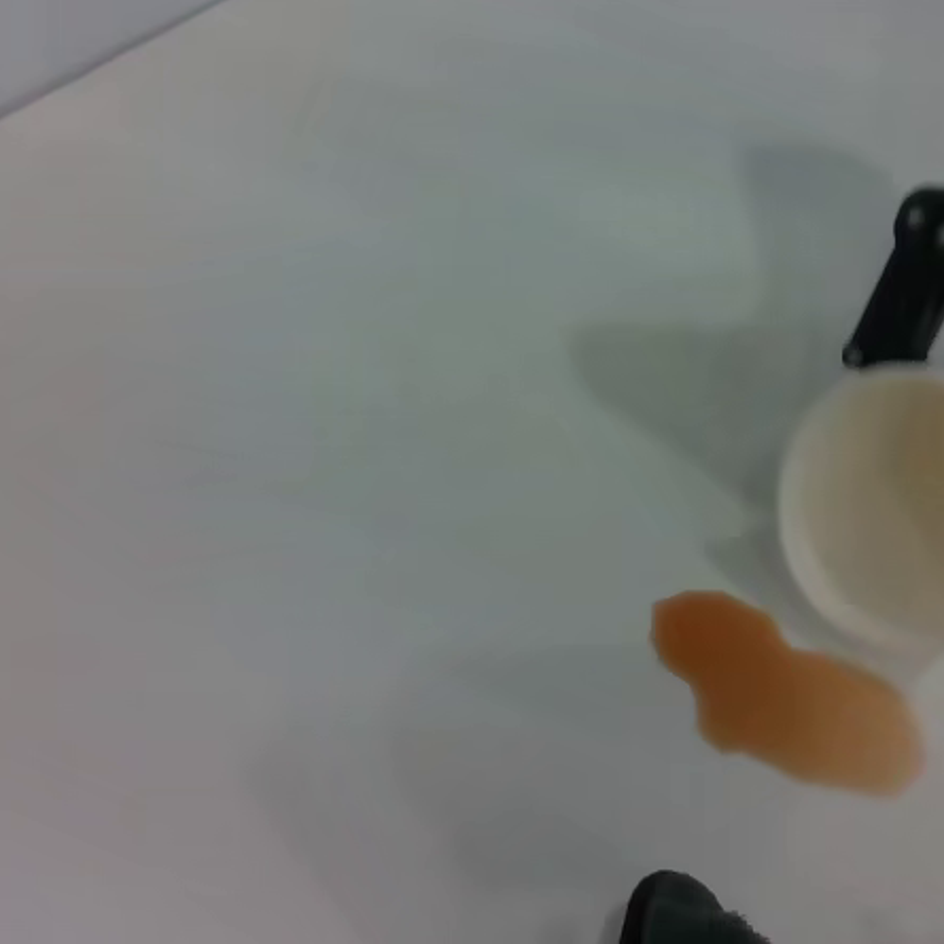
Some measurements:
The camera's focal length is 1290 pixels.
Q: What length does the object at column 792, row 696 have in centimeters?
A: About 7.4 centimetres
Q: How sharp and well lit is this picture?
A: The picture is blurry and rather dim, with soft shadows on the surface.
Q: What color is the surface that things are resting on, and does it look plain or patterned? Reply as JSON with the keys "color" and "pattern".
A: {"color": "whitish grey", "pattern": "plain"}
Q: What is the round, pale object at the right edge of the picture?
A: A cream-colored cup or bowl
